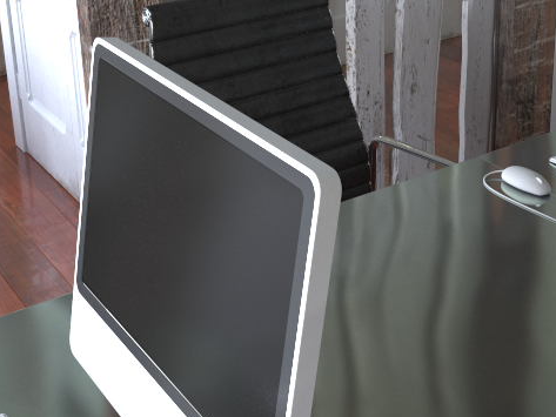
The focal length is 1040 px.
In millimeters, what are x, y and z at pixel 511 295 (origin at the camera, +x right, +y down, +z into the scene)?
(352, 130, 1590)

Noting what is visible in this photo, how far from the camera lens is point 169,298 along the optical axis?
1125 millimetres

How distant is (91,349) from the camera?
4.34ft

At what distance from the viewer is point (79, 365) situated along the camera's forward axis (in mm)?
1481

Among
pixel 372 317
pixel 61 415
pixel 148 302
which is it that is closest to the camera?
pixel 148 302

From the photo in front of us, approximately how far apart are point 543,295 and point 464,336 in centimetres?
17

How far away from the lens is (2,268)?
319 cm

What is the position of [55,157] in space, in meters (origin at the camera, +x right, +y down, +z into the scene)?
(-0.77, -0.18, 3.64)

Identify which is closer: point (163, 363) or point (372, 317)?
point (163, 363)

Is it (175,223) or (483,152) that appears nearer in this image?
(175,223)

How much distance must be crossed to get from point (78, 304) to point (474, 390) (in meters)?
0.52

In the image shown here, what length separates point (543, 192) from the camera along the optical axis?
186 cm

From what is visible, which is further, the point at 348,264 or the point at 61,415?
the point at 348,264

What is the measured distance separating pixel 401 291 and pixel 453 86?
291 centimetres

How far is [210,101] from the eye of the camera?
1028mm

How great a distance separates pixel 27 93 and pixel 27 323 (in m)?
2.32

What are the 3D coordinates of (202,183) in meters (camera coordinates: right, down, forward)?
(-0.07, -0.02, 1.04)

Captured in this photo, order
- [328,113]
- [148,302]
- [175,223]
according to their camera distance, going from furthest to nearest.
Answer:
[328,113] → [148,302] → [175,223]

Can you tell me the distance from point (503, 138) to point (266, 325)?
2303 millimetres

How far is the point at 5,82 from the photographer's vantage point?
4618 mm

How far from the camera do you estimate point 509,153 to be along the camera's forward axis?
2037mm

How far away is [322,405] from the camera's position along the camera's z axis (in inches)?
54.4

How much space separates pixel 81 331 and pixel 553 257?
0.77 m
